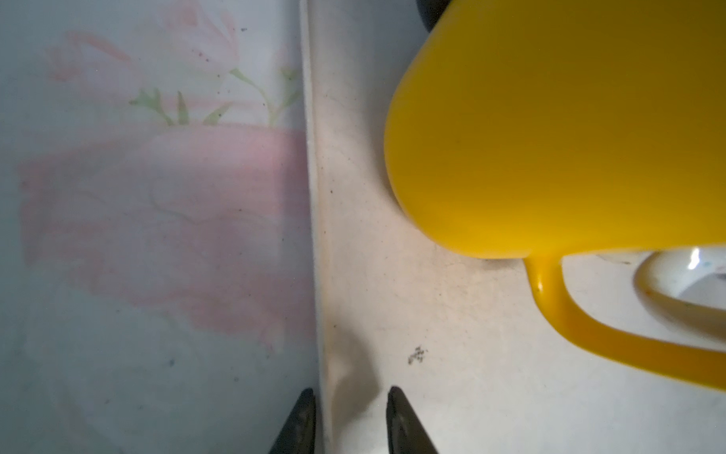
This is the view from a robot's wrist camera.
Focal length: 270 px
Question: From the camera, how far is the spot at pixel (663, 412)? Reply in plain English.
Answer: Approximately 14.9 centimeters.

Question: depth of the spot at pixel (361, 234)
Reply in plain English.
Answer: Somewhere near 10.7 centimeters.

Question: What's the depth to the spot at pixel (98, 351)? Reply in plain English.
Answer: Close to 7.9 centimeters.

Question: How far off is the spot at pixel (272, 240) from whoever took this picture? Reply in plain English.
Answer: Estimated at 9.9 centimeters.

Question: Need depth of the spot at pixel (260, 167) from the camera. Reply in plain English.
Answer: Close to 10.2 centimeters.

